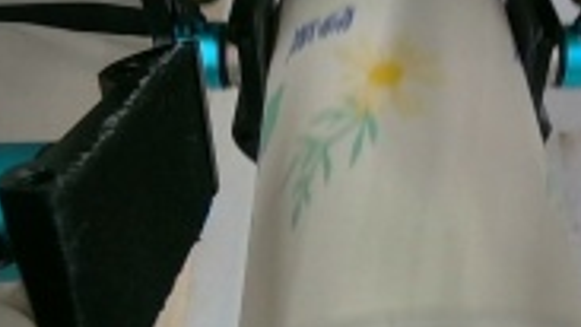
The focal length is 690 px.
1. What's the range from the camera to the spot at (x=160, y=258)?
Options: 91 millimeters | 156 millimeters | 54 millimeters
91 millimeters
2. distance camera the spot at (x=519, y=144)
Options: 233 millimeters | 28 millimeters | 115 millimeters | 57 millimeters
115 millimeters
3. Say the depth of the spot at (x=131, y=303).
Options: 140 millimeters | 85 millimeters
85 millimeters
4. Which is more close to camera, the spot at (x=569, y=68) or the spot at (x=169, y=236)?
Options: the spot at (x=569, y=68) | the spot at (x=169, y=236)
the spot at (x=169, y=236)
